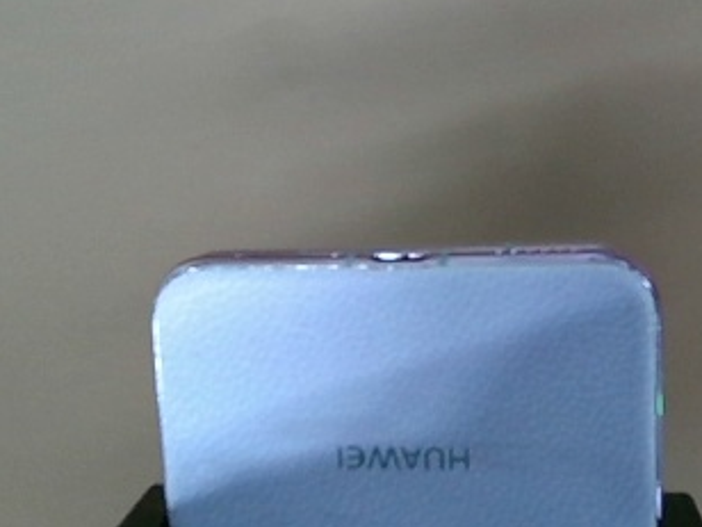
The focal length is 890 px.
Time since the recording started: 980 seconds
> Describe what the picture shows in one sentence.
A pale bluish phone with a textured back and upside-down HUAWEI lettering is seen against a plain grey-brown surface, with dark gripper tips at the lower edges.
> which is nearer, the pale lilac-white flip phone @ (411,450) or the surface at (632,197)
the pale lilac-white flip phone @ (411,450)
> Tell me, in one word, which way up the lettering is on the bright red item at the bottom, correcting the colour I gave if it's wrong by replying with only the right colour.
Bluish-white
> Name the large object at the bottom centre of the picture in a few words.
a pale blue-white Huawei phone
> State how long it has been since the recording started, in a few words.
980 seconds
